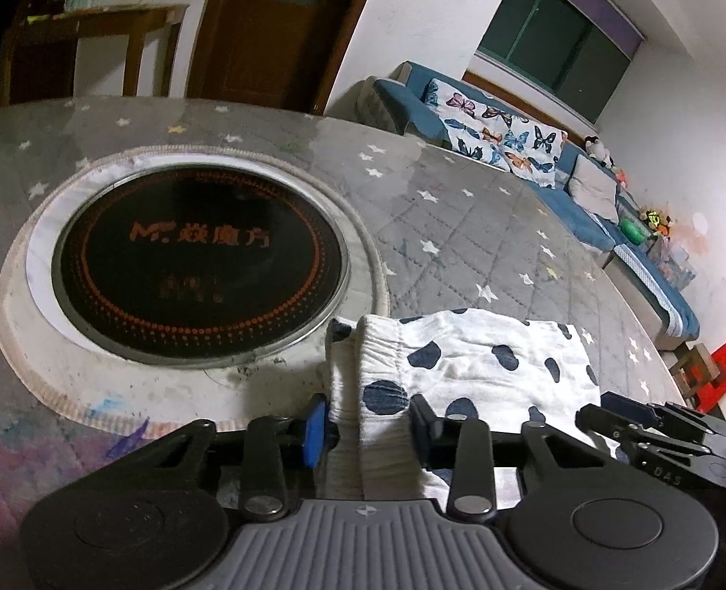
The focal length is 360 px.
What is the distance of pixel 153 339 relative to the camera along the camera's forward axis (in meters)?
0.178

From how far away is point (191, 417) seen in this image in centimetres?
15.5

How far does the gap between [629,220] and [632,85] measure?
1574 millimetres

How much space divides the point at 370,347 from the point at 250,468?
3.74 inches

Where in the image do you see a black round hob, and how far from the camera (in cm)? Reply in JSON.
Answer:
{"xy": [197, 265], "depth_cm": 23.0}

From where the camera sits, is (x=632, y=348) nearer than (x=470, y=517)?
No

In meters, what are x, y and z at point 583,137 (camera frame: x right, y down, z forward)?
(2.051, -1.517, 2.670)

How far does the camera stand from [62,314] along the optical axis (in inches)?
6.33

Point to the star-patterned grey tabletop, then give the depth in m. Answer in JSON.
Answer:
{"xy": [462, 217], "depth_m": 0.425}

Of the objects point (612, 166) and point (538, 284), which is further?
point (612, 166)

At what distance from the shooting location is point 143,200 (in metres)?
0.256

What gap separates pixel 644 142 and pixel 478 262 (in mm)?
3483

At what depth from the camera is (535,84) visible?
2412 millimetres

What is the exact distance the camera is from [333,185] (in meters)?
0.367

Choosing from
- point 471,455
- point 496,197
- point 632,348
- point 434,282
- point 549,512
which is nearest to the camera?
point 549,512

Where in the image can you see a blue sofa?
[549,198]

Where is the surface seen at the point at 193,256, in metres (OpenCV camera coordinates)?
(-0.120, -0.028, 0.233)

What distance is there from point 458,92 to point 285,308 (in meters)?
2.116

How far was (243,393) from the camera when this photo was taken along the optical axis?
176 mm

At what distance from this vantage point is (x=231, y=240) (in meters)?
0.259
